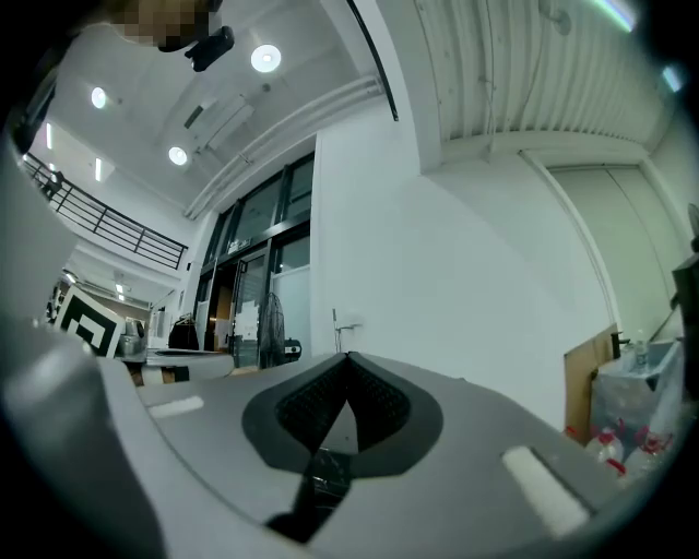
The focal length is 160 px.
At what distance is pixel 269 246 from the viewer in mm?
2221

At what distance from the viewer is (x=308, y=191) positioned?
2527 millimetres

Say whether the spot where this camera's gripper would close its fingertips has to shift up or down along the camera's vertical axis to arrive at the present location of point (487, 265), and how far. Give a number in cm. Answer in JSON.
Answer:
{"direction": "up", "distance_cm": 10.5}

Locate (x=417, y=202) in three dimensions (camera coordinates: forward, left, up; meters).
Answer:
(1.219, -0.554, 0.578)

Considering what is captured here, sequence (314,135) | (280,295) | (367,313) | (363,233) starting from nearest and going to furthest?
(367,313) → (363,233) → (280,295) → (314,135)

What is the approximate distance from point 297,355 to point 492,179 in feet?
6.686

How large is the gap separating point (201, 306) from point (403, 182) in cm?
430.7

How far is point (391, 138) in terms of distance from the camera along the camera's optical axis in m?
1.629

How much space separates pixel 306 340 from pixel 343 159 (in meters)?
2.126

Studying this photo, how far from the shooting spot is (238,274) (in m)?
2.373

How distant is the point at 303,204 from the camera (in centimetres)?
245.6

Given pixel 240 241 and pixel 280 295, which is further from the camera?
pixel 240 241

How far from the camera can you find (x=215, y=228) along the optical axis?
3.718 m

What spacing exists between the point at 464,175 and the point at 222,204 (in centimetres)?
515.4

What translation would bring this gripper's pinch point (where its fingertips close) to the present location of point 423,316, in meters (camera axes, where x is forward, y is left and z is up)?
(0.851, -0.466, -0.208)

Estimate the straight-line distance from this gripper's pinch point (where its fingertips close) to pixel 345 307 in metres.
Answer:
1.096

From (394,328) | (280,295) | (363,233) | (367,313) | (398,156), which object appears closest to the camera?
(394,328)

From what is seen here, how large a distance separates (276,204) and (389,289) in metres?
2.447

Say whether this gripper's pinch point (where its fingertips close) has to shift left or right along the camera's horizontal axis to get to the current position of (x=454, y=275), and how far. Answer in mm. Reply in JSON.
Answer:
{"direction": "right", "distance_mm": 681}

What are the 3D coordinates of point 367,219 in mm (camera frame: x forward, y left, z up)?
(1361, -156, 459)

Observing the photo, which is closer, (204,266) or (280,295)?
(280,295)

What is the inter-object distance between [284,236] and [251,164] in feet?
8.211

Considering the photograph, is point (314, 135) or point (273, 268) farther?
point (314, 135)

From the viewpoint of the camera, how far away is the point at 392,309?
1048 millimetres

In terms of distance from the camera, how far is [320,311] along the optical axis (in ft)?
4.117

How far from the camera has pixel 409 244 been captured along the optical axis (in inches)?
45.03

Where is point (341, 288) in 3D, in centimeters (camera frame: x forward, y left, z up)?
(125.0, 5.9, -11.2)
